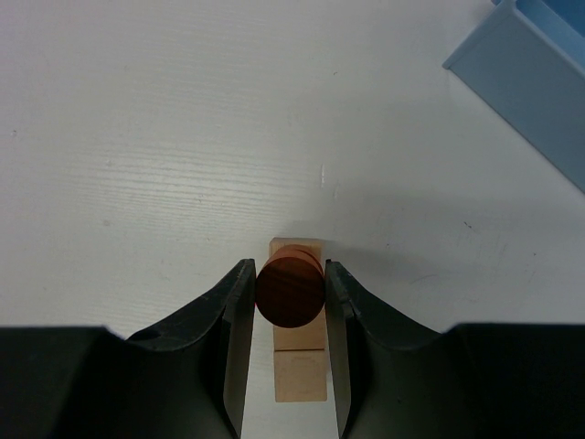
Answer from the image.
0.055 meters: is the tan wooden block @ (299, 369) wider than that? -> No
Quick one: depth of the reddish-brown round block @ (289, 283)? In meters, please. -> Roughly 0.138 meters
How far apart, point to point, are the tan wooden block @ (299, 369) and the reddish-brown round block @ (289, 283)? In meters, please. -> Roughly 0.089 meters
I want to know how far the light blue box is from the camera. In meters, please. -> Roughly 0.178 meters
